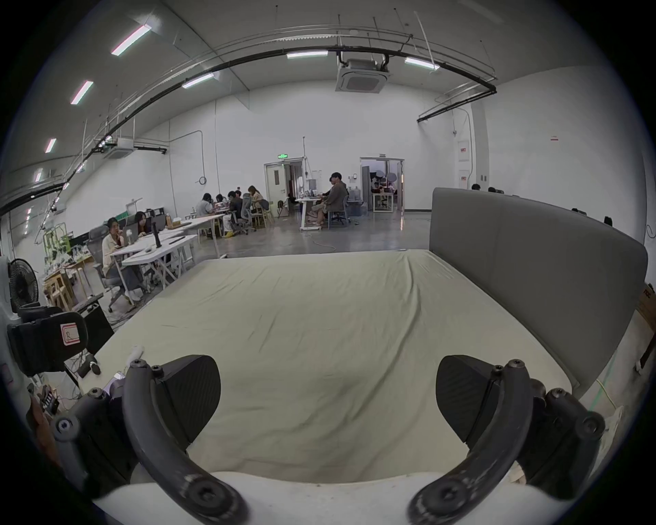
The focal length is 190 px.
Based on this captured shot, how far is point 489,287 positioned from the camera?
76.5 cm

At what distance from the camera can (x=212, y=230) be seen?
2.62 meters

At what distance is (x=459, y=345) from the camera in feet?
1.75

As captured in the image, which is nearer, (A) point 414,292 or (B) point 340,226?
(A) point 414,292

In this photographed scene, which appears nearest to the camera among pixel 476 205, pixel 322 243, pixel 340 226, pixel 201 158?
pixel 476 205

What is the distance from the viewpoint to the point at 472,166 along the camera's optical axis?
5.29 metres

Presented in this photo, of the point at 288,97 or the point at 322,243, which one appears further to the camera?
the point at 288,97

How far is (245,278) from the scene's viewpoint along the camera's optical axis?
3.744ft

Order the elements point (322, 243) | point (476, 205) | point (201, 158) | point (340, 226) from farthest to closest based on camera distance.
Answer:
1. point (201, 158)
2. point (340, 226)
3. point (322, 243)
4. point (476, 205)

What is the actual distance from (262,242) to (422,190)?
20.516 ft

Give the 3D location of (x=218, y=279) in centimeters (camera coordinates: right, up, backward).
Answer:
(-72.3, -10.8, -115.6)

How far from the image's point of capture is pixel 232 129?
5686 mm

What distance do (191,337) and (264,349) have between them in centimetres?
34.5

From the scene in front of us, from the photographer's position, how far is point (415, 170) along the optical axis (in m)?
6.43

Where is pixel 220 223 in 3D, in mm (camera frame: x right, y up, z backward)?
(-2886, 1069, -4649)

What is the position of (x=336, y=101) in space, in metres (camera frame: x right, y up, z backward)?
(0.304, 5.839, -5.450)

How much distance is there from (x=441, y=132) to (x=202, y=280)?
883.8 cm

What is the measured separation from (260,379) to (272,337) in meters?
0.19

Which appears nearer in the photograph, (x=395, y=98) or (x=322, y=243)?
(x=322, y=243)

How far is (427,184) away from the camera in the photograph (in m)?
6.59

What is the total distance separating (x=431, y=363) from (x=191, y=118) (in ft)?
32.70

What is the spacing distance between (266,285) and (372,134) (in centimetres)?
712.1

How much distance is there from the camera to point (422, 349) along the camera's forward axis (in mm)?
556
